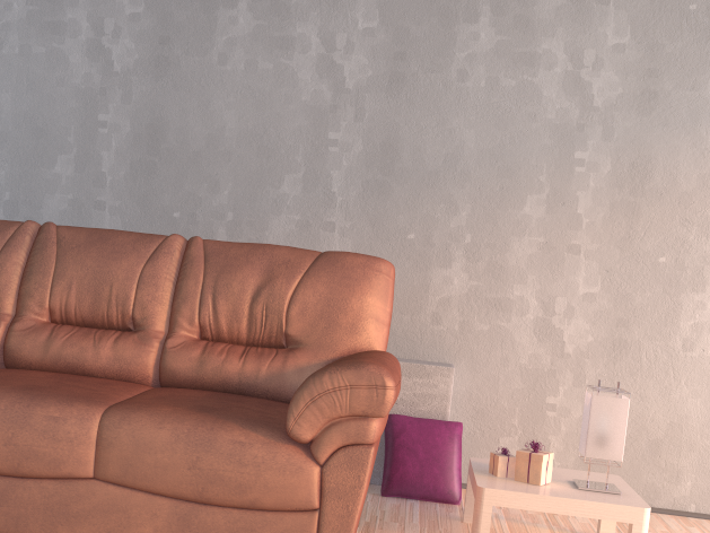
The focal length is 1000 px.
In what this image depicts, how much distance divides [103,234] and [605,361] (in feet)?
7.17

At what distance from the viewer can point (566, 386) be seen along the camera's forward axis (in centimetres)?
436

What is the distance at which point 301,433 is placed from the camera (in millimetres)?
2670

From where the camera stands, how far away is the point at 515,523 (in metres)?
3.83

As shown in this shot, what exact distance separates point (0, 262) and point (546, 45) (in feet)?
7.98

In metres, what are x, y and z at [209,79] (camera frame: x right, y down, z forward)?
(-0.65, -0.83, 4.47)

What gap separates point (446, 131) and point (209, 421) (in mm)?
2104

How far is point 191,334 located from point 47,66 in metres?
1.80

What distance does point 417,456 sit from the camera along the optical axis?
160 inches

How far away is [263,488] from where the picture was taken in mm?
2663

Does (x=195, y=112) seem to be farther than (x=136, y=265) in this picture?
Yes

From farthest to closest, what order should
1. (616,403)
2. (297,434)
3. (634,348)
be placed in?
(634,348), (616,403), (297,434)

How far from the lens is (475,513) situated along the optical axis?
10.7 ft

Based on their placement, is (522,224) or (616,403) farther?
(522,224)

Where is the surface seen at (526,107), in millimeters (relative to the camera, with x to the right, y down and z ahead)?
(725, -671, 4382)

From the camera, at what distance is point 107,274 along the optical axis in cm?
344

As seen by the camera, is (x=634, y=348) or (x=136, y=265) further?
(x=634, y=348)

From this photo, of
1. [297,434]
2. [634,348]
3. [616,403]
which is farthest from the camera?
[634,348]

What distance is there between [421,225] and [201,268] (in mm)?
1255

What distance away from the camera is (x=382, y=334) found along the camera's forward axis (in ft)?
11.2

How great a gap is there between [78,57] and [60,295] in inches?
59.8

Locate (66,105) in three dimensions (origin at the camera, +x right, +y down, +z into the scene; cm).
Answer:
(-131, -73, 451)

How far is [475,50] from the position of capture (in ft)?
14.4
